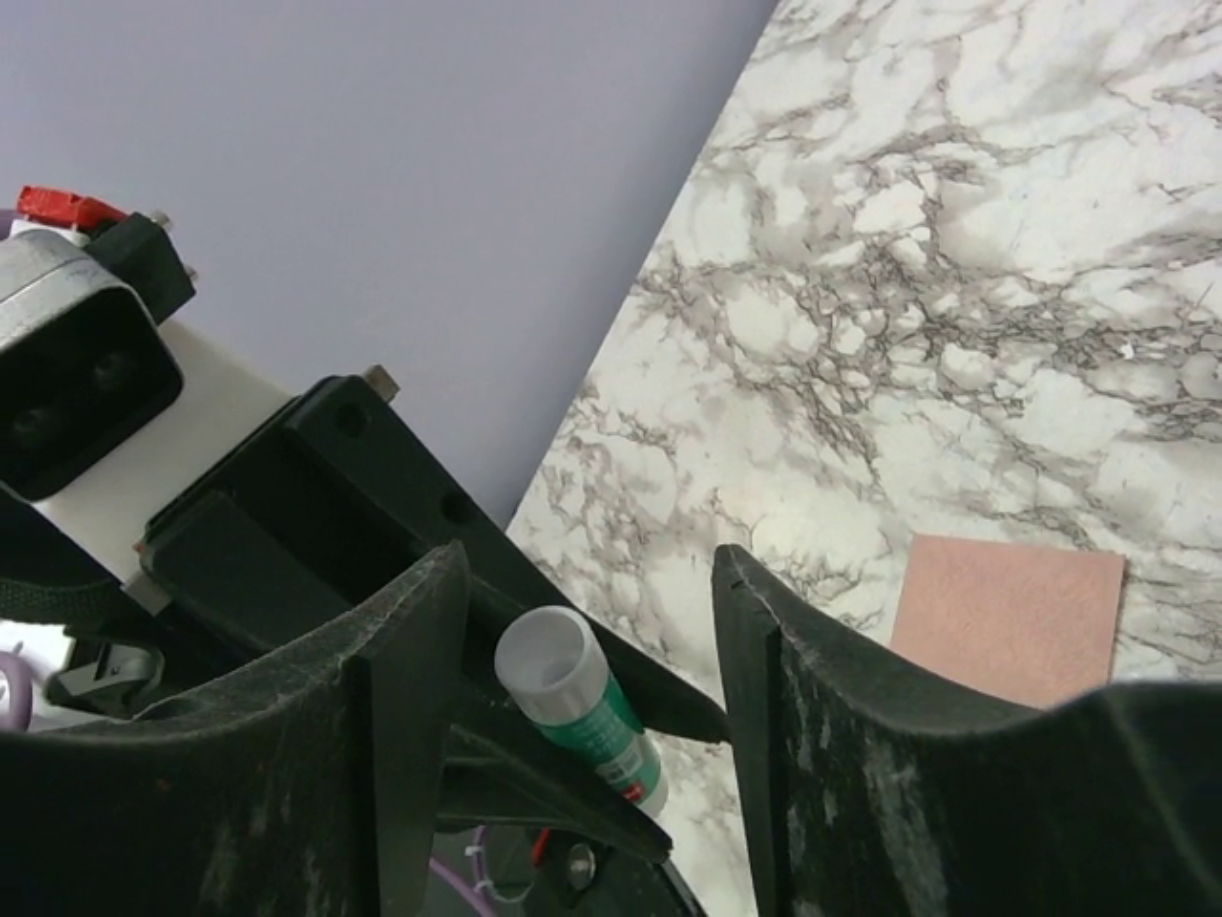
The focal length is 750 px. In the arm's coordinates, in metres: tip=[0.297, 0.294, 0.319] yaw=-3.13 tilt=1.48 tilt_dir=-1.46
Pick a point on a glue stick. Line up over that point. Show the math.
Glue stick: pixel (583, 707)
Where the gripper would land: (1128, 753)
Error right in the picture ≈ -0.006 m
Error up in the picture ≈ -0.027 m (as if seen from straight overhead; perspective puts the point's pixel above the landing spot)
Picture right, in the arm's axes = (cos(yaw), sin(yaw)) = (cos(-3.13), sin(-3.13)) = (-1.000, -0.012)
Picture up, in the arm's axes = (-sin(yaw), cos(yaw)) = (0.012, -1.000)
Move = error right × picture right + error up × picture up = -0.006 × (-1.000, -0.012) + (-0.027) × (0.012, -1.000) = (0.006, 0.027) m
Target = tip + move = (0.297, 0.294) + (0.006, 0.027) = (0.303, 0.321) m
Length of the move = √(0.006² + 0.027²) = 0.028 m
Lined up before moving (within 0.02 m)? 0.028 ≥ 0.02, so no
